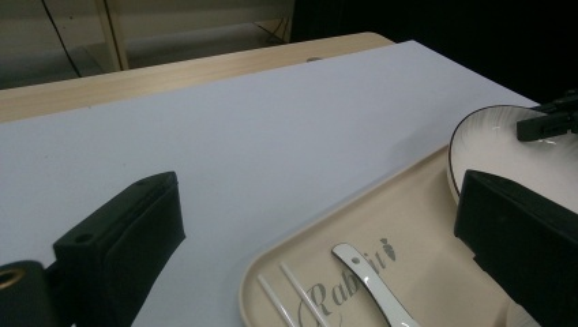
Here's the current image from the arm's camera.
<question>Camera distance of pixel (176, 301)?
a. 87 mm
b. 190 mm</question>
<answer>b</answer>
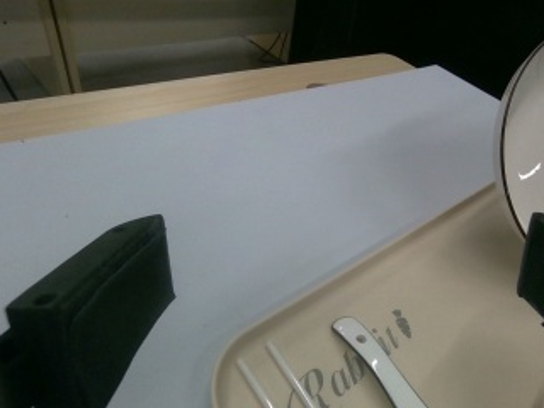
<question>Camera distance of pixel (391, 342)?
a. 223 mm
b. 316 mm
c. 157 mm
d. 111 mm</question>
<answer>a</answer>
